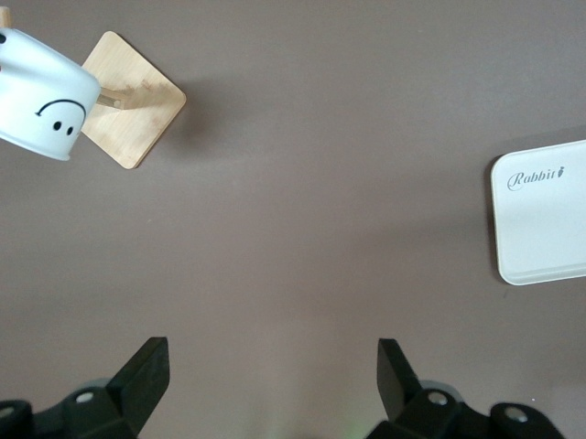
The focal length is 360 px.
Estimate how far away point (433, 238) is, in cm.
59.2
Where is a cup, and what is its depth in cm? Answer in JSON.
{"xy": [49, 95], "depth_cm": 31.3}
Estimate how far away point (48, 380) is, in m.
0.68
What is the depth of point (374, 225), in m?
0.59
